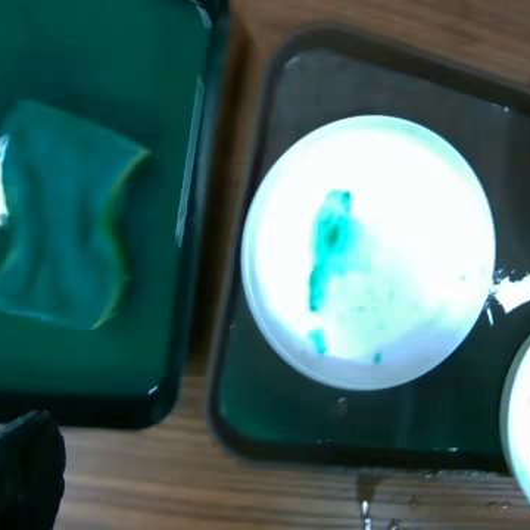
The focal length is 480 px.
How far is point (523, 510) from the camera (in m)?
0.407
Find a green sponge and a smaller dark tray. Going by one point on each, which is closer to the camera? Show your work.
Green sponge: pixel (59, 278), depth ≈ 28.6 cm
Smaller dark tray: pixel (420, 426), depth ≈ 36.8 cm
Compare the depths: 28.6 < 36.8
Closer to the camera: green sponge
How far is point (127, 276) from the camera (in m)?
0.297
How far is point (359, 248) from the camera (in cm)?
33.7
